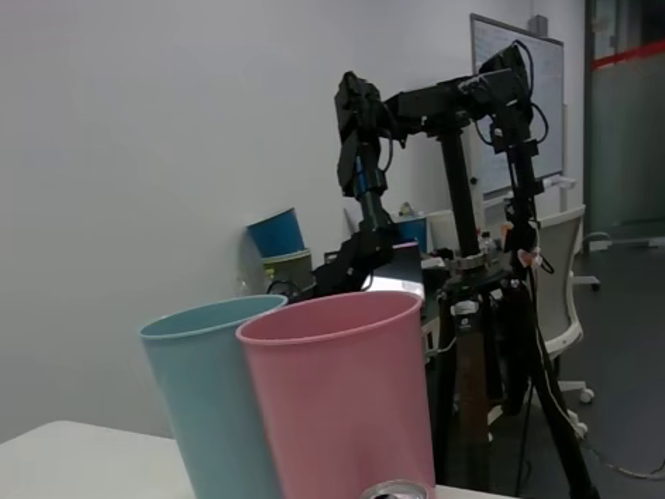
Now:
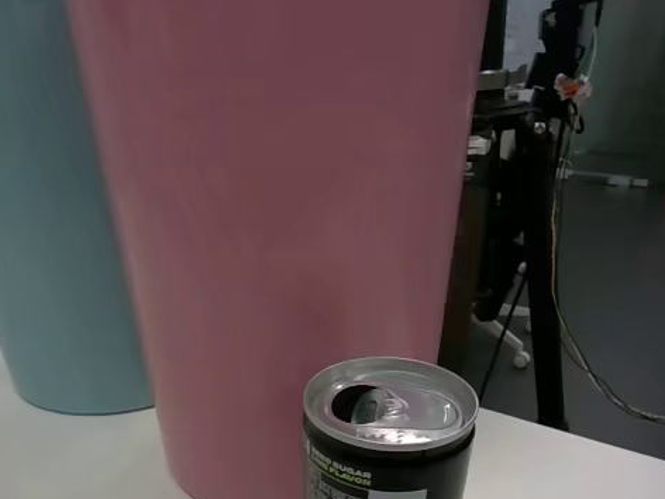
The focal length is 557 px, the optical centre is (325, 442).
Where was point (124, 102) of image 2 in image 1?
[275, 393]
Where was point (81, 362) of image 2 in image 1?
[243, 495]
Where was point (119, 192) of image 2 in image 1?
[271, 422]
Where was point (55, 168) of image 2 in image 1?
[230, 403]
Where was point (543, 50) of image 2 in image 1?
[511, 226]
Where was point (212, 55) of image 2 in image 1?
[309, 379]
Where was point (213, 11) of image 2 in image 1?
[308, 367]
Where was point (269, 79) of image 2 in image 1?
[331, 384]
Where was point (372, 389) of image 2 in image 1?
[387, 495]
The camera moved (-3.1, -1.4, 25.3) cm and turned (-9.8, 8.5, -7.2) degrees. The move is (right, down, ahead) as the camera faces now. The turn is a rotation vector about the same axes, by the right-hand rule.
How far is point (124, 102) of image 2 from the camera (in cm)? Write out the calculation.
Same point in image 1: (275, 393)
Lens distortion: too large to triangulate
Depth ≈ 17.8 cm
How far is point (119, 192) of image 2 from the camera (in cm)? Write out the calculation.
Same point in image 1: (271, 422)
Lens distortion: small
With the camera's turn undone = (271, 422) rotated by (9.8, -8.5, 7.2) degrees = (193, 311)
Shift in y = 311 - 192 = 119 px
Pixels from centre = 311 - 442 = -131 px
Depth = (focal length · move down - pixels from centre · move ahead) / shift = (557 · (-1.4) - (-131) · 25.3) / 119 = (-779.8 - (-3314.3)) / 119 = 2534.5 / 119 = 21.3 cm
